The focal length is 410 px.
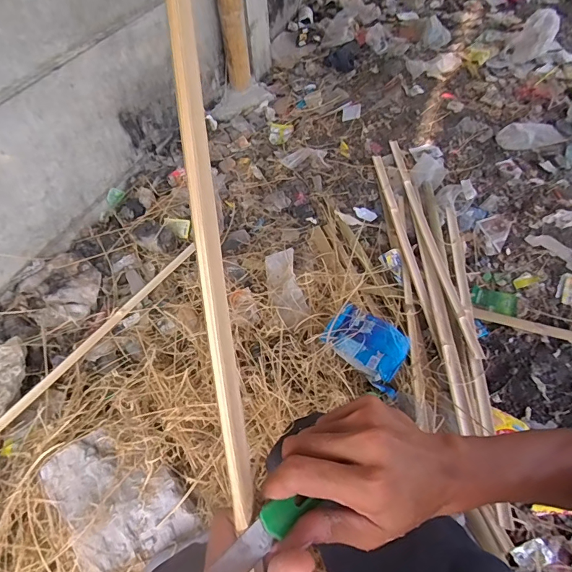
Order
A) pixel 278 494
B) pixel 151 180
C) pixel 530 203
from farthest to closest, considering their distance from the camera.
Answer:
pixel 151 180 → pixel 530 203 → pixel 278 494

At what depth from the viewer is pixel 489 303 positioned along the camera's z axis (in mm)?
1071

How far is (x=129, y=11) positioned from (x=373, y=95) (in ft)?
2.988

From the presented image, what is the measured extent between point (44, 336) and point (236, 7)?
4.227 ft

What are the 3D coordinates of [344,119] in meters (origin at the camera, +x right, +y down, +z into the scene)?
(0.225, -0.639, 1.584)

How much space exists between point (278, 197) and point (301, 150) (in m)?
0.259

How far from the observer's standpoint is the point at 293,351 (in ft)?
3.014

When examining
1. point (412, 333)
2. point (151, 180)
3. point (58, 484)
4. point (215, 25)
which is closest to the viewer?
point (58, 484)

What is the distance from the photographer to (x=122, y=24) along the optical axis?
3.916ft

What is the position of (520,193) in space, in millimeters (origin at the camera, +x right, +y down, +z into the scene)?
(722, -285, 1269)

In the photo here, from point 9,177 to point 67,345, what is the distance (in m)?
0.447

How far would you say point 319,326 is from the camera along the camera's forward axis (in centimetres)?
100.4

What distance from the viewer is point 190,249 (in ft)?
4.104

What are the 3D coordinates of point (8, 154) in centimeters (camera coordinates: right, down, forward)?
(-68.5, -32.5, 101.7)

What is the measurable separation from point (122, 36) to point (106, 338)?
88.4cm

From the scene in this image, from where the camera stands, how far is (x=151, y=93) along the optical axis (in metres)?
1.378

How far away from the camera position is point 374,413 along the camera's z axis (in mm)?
285

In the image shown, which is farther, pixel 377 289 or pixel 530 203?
pixel 530 203

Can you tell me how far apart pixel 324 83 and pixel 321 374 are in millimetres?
1364

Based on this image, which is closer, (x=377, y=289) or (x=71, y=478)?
(x=71, y=478)

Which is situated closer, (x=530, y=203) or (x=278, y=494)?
(x=278, y=494)

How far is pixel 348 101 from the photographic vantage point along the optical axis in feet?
5.412

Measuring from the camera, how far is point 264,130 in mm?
1607
